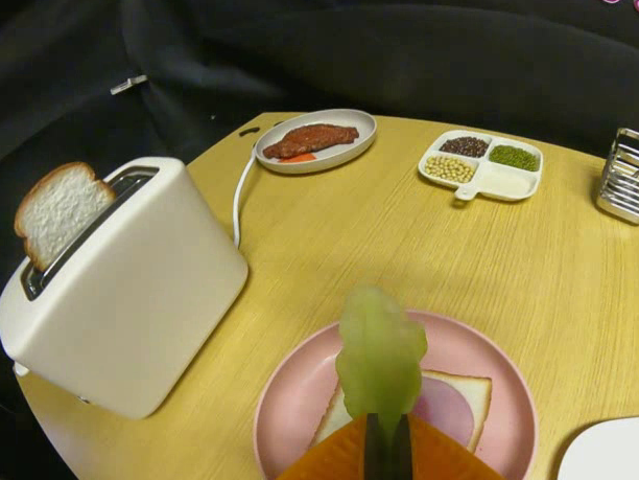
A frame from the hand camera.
(1) Say how far the surface at column 613, row 181 is from the bread slice located at column 469, row 398.
(A) 35.1 centimeters
(B) 21.6 centimeters
Solution: (A) 35.1 centimeters
(2) Say how far the white toaster located at column 133, row 287 is from the metal rack located at column 634, row 175.
(A) 51.8 centimeters
(B) 72.8 centimeters
Solution: (A) 51.8 centimeters
(3) Say how far the pink plate located at column 300, row 386 is from the surface at column 167, row 261.
(A) 15.2 centimeters
(B) 9.2 centimeters
Solution: (A) 15.2 centimeters
(4) Say how far the surface at column 271, row 310 is from the white tray located at column 629, row 475.
(A) 16.9 centimeters
(B) 36.3 centimeters
(C) 78.0 centimeters
Solution: (B) 36.3 centimeters
(5) Say how far the surface at column 124, row 235 is from the surface at column 480, row 302.
(A) 10.8 centimeters
(B) 18.0 centimeters
(C) 29.9 centimeters
(D) 6.5 centimeters
Solution: (C) 29.9 centimeters
(6) Say how far the surface at column 316, row 363 is from the surface at column 504, row 245.
(A) 23.4 centimeters
(B) 39.7 centimeters
Solution: (A) 23.4 centimeters
